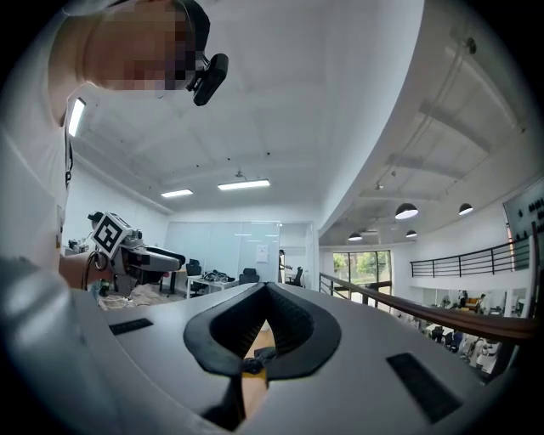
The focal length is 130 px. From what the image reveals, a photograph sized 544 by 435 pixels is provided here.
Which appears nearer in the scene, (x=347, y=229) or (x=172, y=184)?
(x=172, y=184)

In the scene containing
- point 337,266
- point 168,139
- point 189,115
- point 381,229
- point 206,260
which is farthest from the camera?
point 337,266

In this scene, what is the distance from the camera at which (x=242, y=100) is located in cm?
171.6

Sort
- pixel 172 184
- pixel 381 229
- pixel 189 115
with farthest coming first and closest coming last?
1. pixel 381 229
2. pixel 172 184
3. pixel 189 115

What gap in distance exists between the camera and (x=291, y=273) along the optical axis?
553.9 centimetres

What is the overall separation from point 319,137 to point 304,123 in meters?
0.443

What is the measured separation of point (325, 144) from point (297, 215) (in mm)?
1957

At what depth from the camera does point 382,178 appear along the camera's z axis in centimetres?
291.7

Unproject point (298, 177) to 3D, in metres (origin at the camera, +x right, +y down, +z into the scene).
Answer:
(0.759, -1.083, 3.451)

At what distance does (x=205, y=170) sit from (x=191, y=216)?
1.739m

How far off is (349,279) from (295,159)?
6.353 m

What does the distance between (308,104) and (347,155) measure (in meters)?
1.212

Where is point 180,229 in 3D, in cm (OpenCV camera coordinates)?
(-314.7, 45.0, 390.6)

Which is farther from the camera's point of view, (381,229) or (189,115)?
(381,229)

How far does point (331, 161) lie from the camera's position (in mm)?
2130

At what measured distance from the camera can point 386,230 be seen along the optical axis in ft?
15.387

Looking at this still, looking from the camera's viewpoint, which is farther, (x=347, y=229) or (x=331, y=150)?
(x=347, y=229)

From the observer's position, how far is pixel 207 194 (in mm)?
4170

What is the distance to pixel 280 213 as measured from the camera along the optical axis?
11.958ft

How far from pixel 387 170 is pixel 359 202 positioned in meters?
1.815

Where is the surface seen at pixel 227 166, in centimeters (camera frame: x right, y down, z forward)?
(-118.6, -136.6, 322.4)

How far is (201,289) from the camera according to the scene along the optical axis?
3.048m

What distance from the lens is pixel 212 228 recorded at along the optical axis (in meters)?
3.773
